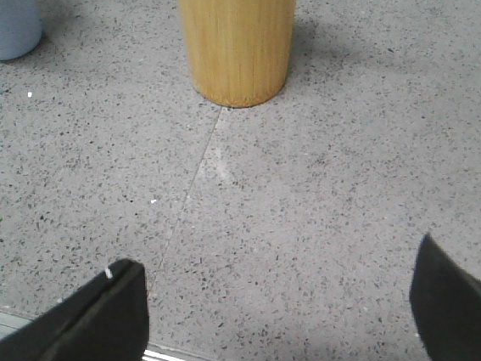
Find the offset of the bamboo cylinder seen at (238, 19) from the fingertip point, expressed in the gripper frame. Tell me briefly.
Move 0.9 inches left, 2.7 inches up and 6.9 inches forward.
